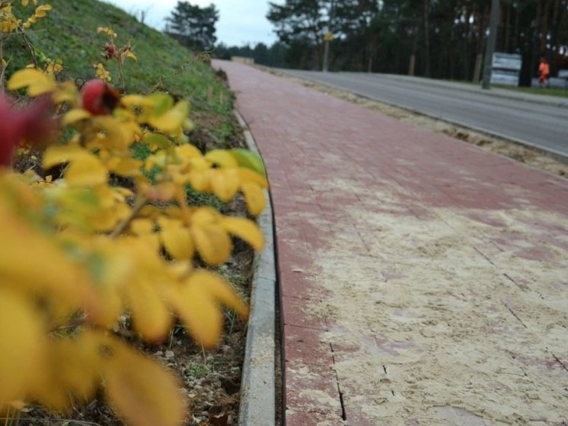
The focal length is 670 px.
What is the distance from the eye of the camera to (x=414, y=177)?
25.3 ft

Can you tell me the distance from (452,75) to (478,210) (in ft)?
179

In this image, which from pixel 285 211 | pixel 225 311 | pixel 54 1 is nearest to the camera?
pixel 225 311

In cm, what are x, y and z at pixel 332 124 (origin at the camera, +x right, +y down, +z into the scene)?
(93, -169, 1283)

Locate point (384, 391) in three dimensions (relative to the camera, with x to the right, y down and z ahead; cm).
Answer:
(41, 74, 278)

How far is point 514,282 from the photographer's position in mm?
4221

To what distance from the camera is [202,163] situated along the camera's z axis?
106 cm

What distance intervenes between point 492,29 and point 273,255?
23.9 m

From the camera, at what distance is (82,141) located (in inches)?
44.8

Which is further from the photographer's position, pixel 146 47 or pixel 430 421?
pixel 146 47

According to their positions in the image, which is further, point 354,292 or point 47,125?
point 354,292

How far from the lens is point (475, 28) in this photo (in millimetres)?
56138

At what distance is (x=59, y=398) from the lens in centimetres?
91

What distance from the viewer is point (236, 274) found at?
440 centimetres

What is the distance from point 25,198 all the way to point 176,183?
29cm

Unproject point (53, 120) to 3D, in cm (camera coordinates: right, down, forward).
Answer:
(-38, -15, 112)

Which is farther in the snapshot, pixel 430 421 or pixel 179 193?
pixel 430 421

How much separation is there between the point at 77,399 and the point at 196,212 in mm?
1607

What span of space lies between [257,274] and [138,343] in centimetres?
117

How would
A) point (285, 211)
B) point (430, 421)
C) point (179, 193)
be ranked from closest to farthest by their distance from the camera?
point (179, 193) < point (430, 421) < point (285, 211)

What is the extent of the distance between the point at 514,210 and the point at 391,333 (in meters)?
3.37

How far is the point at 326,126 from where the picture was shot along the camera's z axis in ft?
40.5

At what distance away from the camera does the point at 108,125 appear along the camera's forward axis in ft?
3.55
